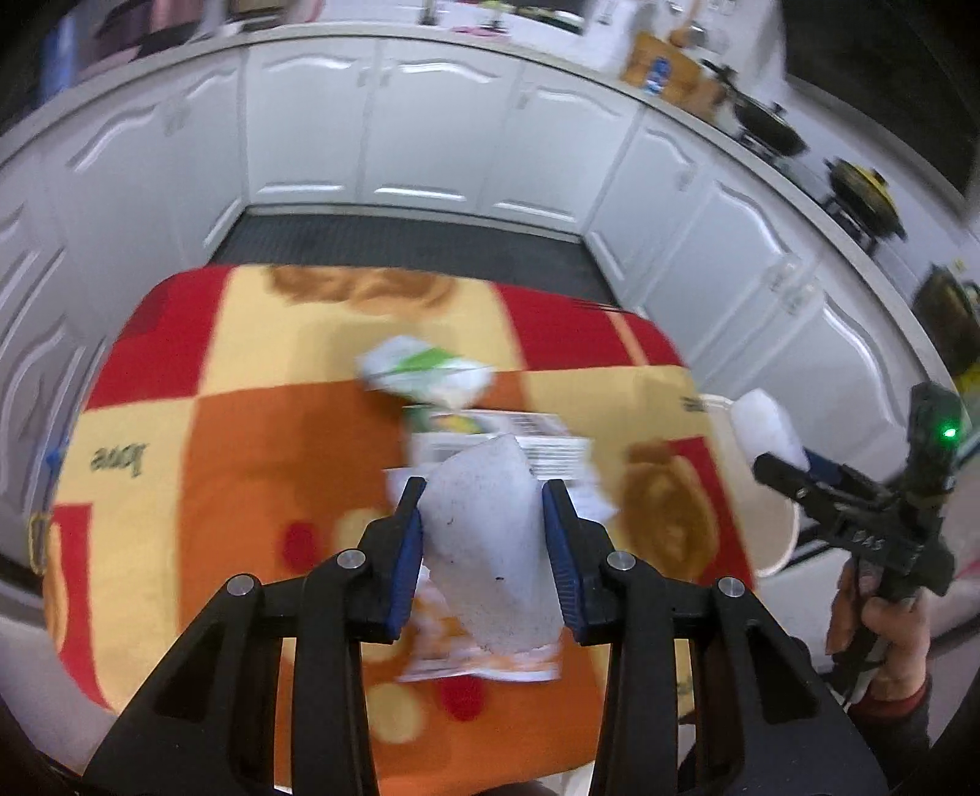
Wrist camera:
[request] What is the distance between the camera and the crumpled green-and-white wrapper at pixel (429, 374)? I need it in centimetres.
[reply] 23.9
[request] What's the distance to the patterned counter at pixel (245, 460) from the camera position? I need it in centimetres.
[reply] 20.6
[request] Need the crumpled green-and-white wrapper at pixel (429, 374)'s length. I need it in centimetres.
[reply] 8.6
